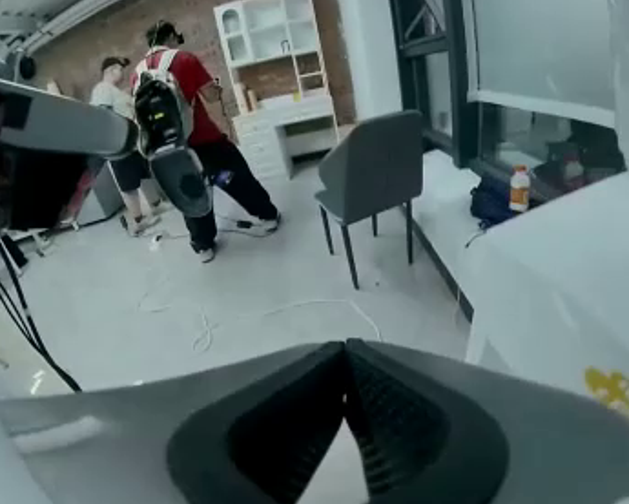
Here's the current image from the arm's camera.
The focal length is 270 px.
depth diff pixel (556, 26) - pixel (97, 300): -130 centimeters
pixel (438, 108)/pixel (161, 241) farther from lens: pixel (161, 241)
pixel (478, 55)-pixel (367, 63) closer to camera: pixel (478, 55)
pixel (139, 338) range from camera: 141 centimeters
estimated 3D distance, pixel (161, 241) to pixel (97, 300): 76 centimeters
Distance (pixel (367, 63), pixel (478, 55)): 109 centimeters
